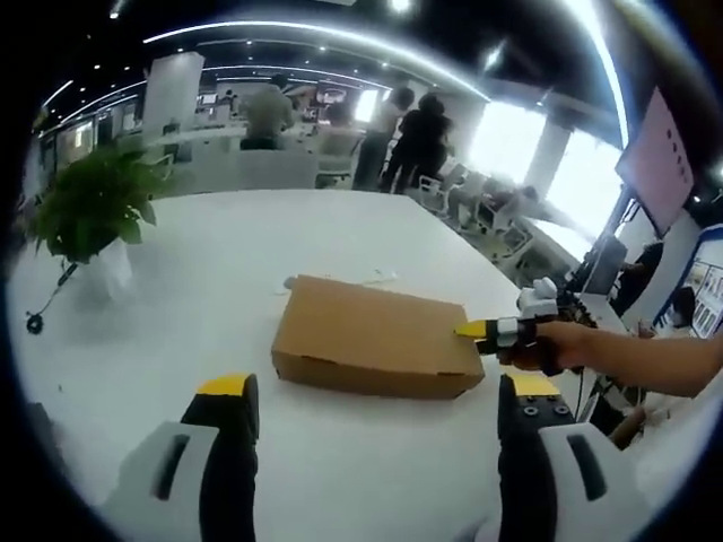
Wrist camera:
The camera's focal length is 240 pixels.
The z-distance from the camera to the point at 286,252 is 56.8 cm.
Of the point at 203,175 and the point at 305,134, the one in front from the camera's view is the point at 203,175.
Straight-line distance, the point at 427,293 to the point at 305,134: 272.5 cm.
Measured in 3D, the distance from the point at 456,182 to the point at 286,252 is 278.1 cm.
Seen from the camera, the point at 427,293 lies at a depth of 58.1 cm.
